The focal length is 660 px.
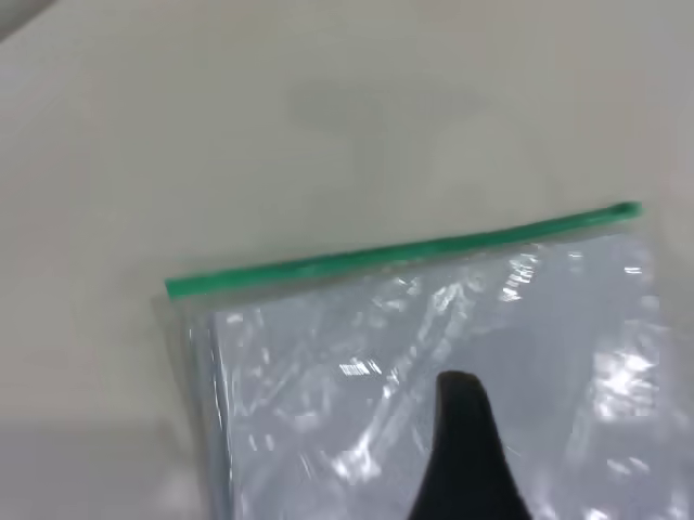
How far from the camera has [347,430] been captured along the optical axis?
36.6cm

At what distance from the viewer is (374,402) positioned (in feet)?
1.217

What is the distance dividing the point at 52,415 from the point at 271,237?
0.140 m

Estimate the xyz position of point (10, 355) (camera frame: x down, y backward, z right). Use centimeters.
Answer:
(4.1, -31.5, -16.1)

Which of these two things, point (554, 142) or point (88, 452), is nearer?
point (88, 452)

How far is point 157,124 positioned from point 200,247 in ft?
0.236

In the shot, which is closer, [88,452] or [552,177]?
[88,452]

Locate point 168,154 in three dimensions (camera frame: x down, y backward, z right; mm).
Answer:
(-62, -360, -100)

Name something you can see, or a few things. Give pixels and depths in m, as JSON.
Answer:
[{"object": "bag", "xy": [325, 379], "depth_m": 0.365}, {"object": "zipper", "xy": [401, 251], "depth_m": 0.390}]

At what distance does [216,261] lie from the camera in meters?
0.355

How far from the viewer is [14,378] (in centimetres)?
31.3

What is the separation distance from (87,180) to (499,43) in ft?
0.936

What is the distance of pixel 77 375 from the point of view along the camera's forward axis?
1.059 ft

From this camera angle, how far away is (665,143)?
1.576 ft

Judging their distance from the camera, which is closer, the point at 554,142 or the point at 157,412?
the point at 157,412

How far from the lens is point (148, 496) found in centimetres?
32.7

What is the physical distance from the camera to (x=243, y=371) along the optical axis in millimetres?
350

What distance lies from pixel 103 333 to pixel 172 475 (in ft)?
0.254
